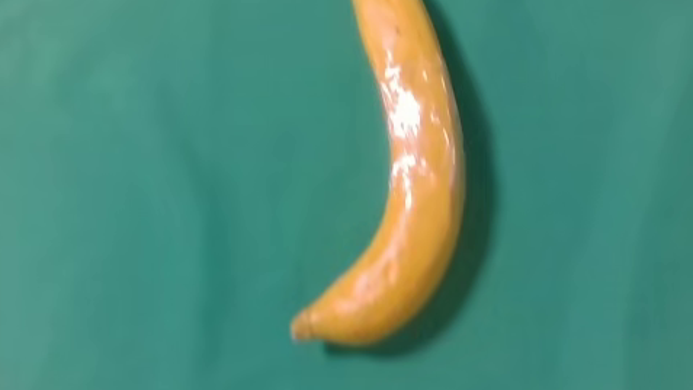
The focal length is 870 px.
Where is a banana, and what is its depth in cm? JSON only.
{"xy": [390, 283], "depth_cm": 36.5}
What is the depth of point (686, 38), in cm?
38.5
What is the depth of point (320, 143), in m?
0.41
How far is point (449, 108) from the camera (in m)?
0.37
